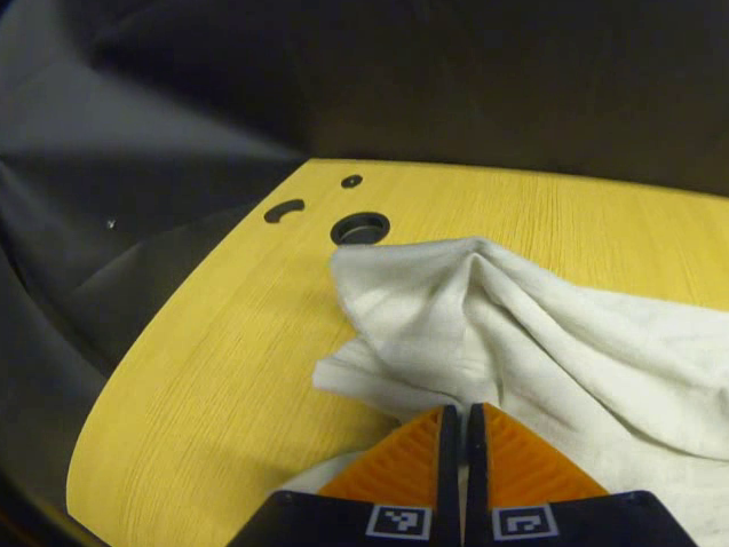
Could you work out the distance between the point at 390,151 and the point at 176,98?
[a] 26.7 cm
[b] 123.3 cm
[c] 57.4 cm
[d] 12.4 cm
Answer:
[a]
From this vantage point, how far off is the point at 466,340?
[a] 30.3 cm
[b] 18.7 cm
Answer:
[b]
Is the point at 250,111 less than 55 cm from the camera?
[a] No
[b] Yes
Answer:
[b]
